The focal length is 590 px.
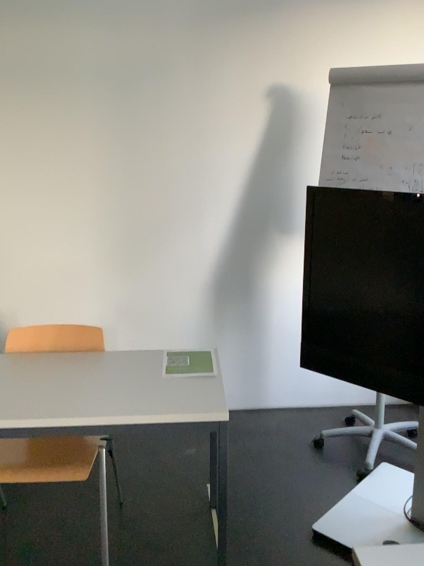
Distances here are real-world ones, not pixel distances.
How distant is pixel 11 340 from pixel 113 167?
1.05m

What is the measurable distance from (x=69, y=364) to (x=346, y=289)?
118cm

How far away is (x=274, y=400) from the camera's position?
11.7 ft

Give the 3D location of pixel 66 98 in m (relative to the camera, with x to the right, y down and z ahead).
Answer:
(-0.76, -0.96, 3.04)

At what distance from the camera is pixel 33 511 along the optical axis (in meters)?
2.60

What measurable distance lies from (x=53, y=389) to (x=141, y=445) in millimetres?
1176

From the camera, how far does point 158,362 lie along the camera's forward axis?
7.80 feet

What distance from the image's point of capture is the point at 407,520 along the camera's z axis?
254 cm

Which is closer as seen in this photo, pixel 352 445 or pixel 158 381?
pixel 158 381

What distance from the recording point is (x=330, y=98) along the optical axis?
9.61 ft

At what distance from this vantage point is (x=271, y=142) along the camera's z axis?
3.21 metres

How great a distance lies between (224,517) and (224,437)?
3.56ft

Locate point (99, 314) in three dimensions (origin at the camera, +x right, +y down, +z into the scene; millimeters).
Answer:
(-631, 179, 3340)

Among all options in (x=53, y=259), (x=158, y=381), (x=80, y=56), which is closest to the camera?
(x=158, y=381)

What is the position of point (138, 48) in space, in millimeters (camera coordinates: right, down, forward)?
(-382, -1221, 3017)

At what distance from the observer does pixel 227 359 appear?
3.49 m

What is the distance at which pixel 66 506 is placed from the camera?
264cm

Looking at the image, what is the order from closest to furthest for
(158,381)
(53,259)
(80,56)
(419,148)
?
1. (158,381)
2. (419,148)
3. (80,56)
4. (53,259)

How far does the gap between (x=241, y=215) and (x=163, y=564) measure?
1786 millimetres

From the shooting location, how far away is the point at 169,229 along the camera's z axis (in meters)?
3.27

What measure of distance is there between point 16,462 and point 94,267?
4.43ft

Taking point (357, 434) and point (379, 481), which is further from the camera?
point (357, 434)
